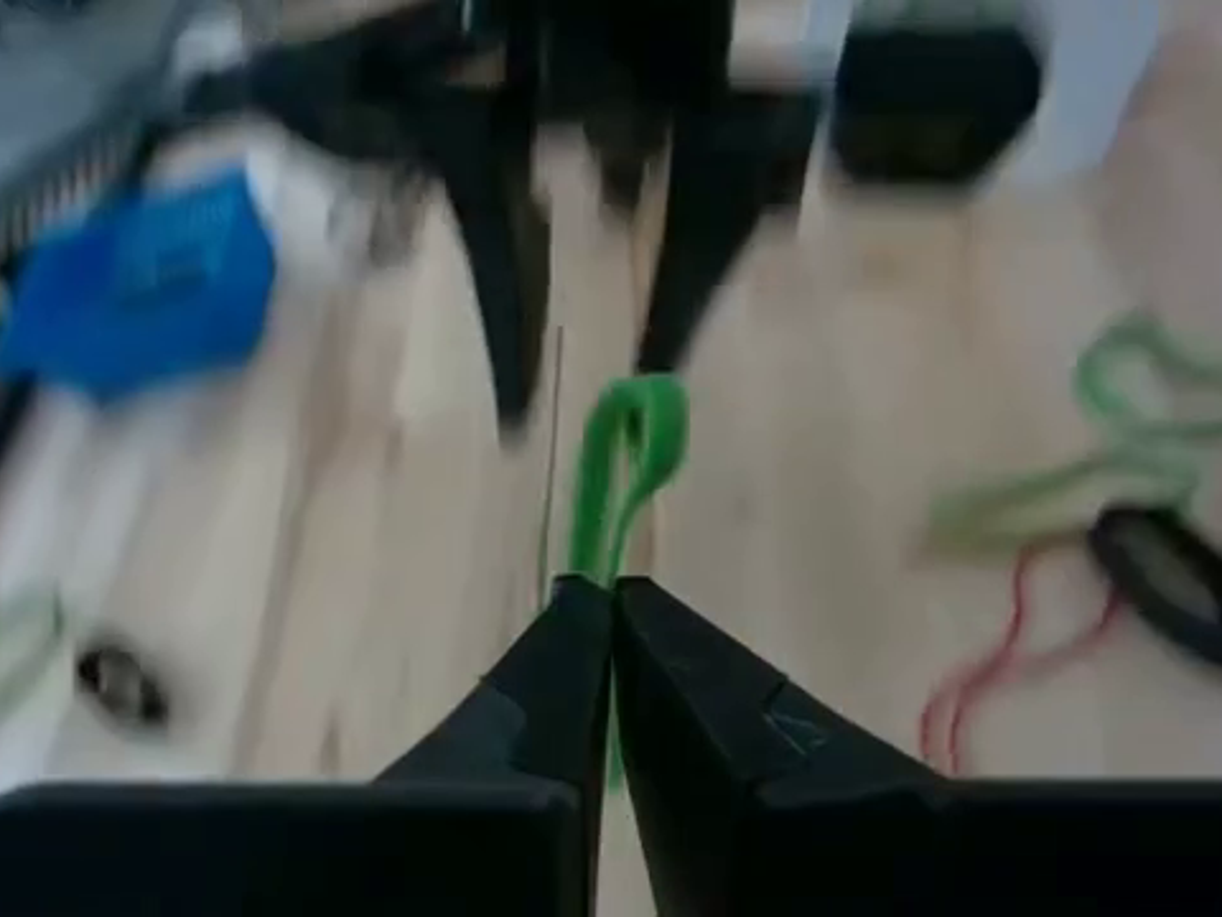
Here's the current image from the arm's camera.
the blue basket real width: 158 mm
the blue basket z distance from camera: 436 mm
